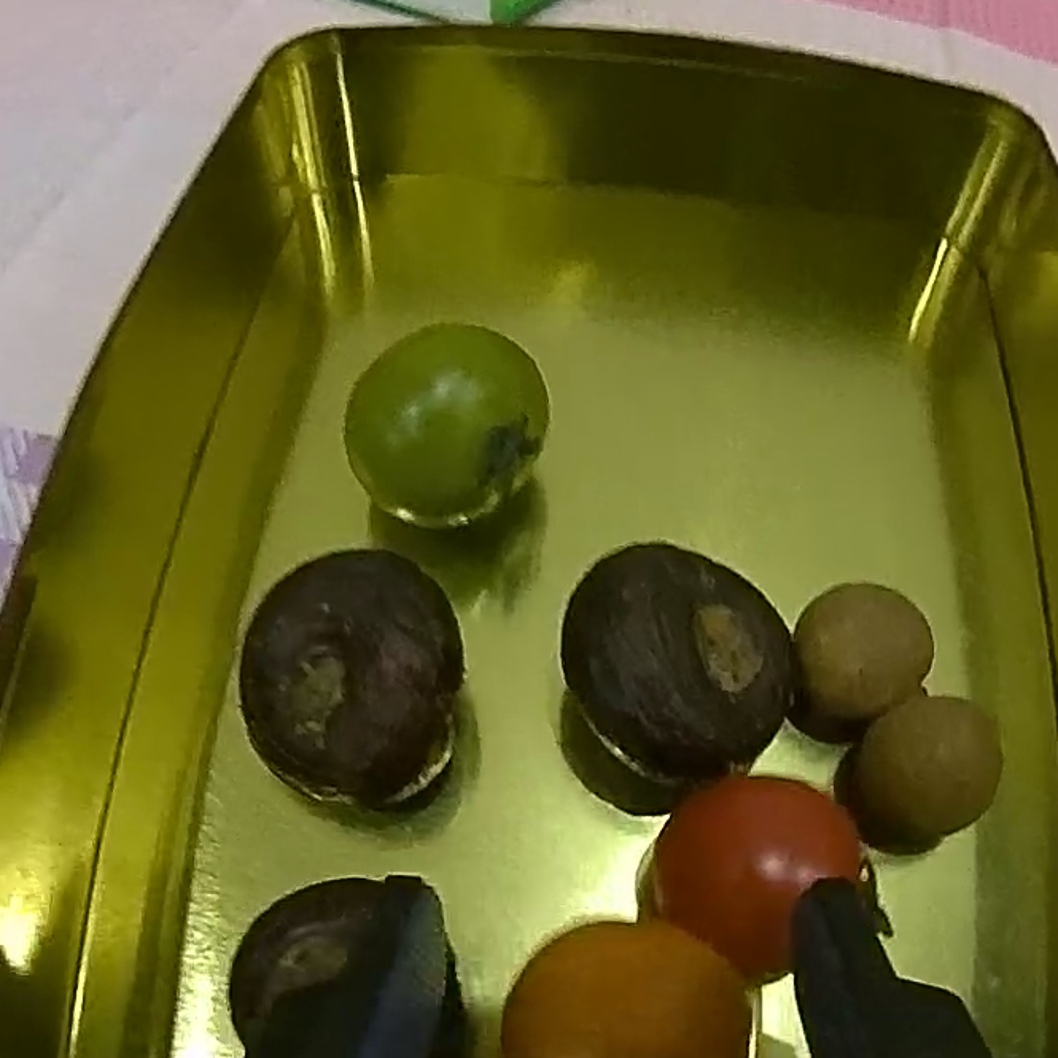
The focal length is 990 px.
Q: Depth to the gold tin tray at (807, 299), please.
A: Depth: 8.4 in.
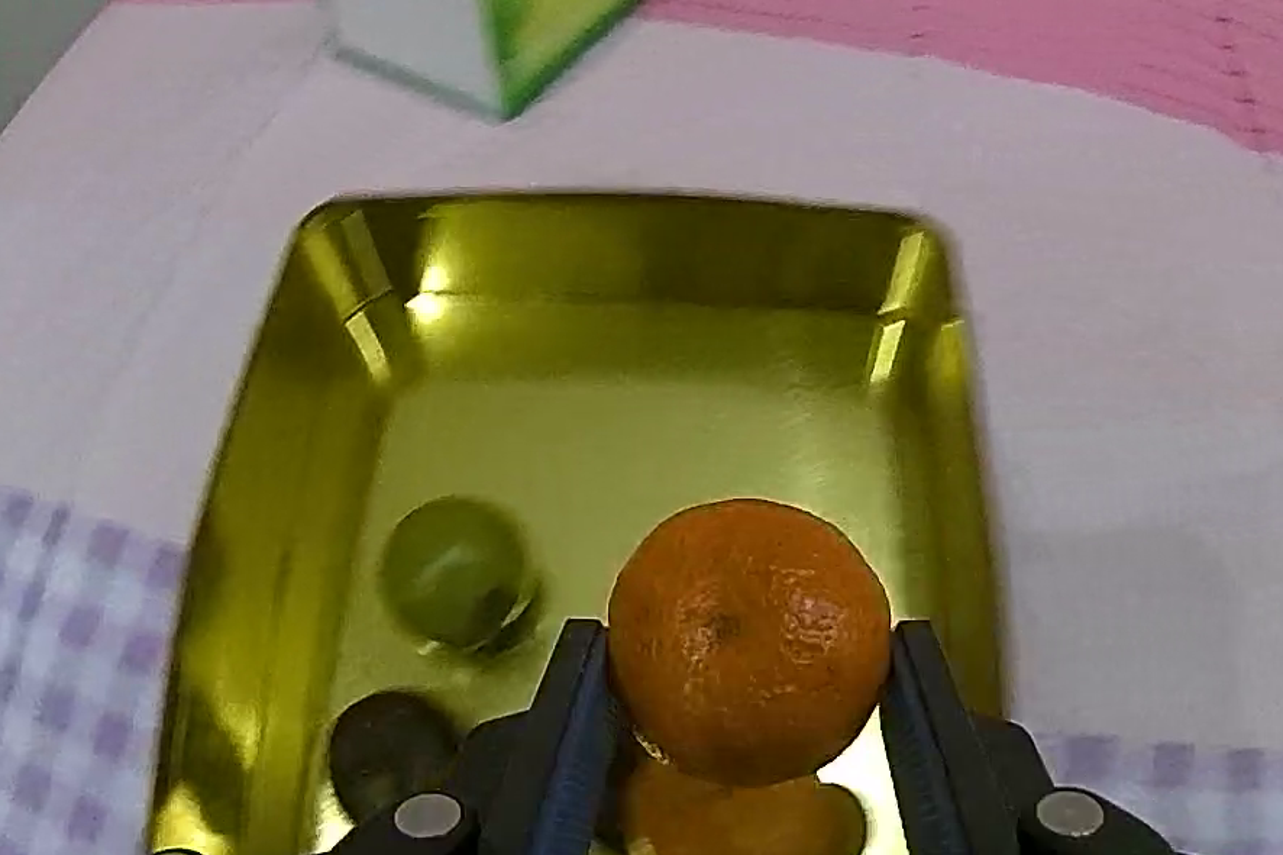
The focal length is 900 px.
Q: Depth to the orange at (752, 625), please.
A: Depth: 4.2 in.
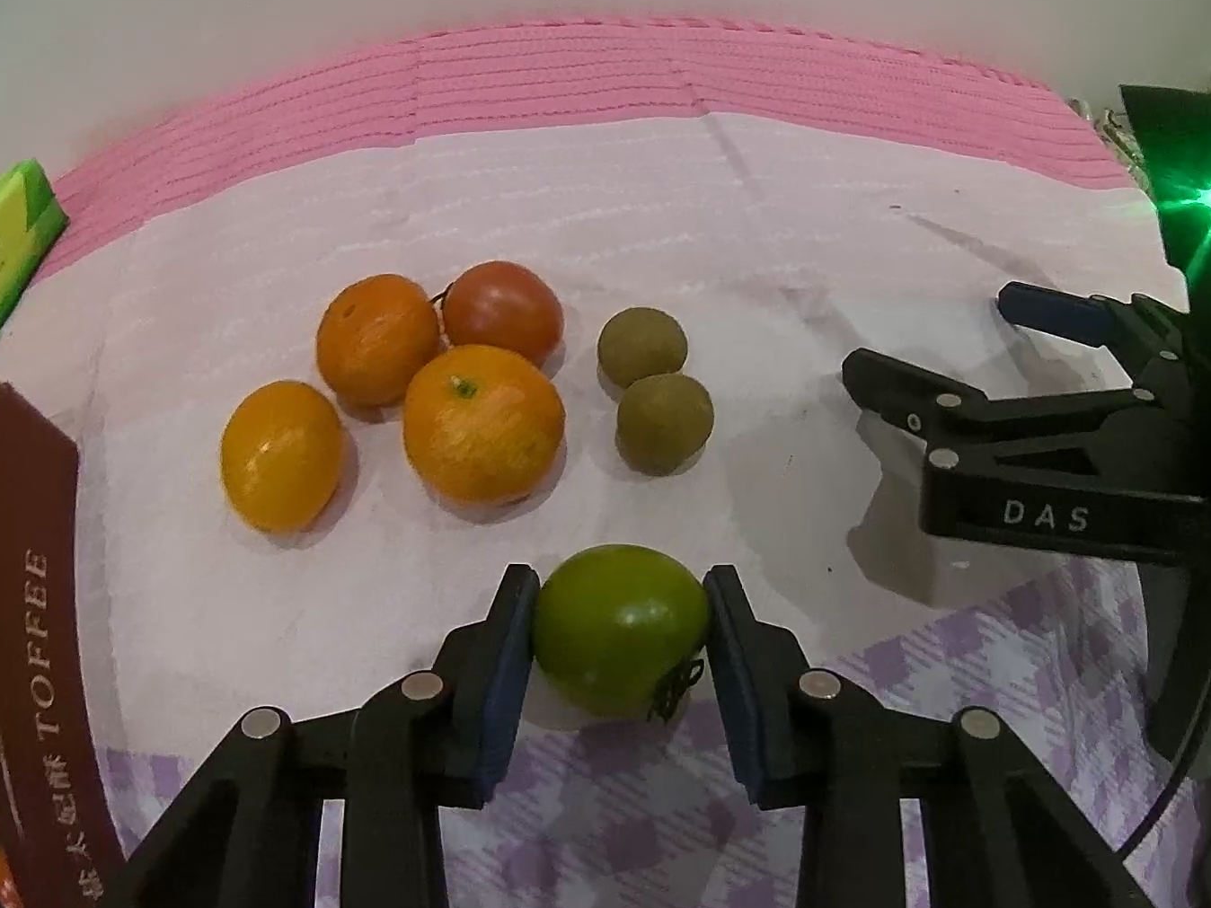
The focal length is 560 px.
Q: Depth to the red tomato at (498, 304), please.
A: Depth: 6.1 in.
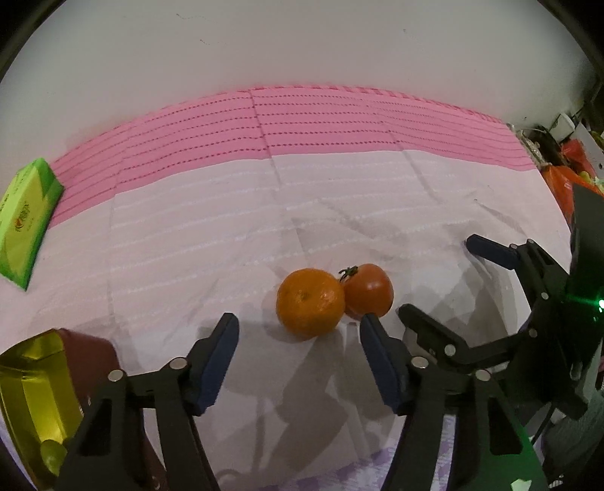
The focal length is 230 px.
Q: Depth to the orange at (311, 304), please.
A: Depth: 4.7 in.
